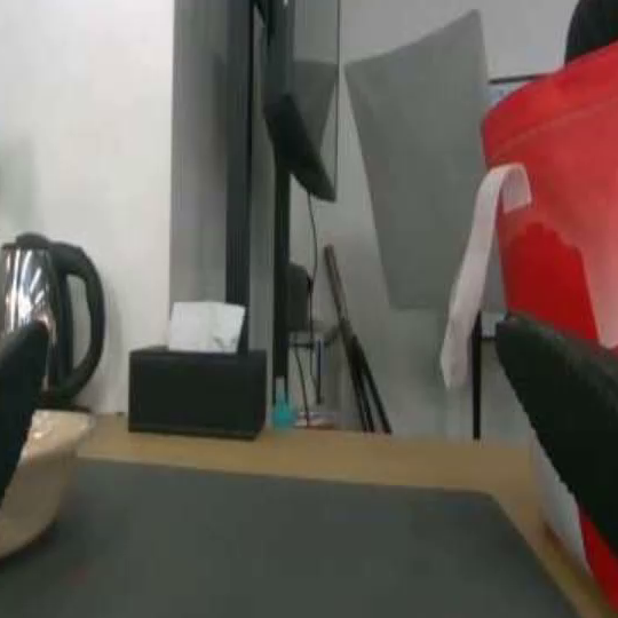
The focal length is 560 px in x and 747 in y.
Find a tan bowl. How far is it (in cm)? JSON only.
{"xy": [31, 499], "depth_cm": 41.7}
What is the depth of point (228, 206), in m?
1.050
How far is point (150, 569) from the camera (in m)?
0.411
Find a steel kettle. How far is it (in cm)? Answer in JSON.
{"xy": [31, 270], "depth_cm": 89.0}
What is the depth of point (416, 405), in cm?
301.7
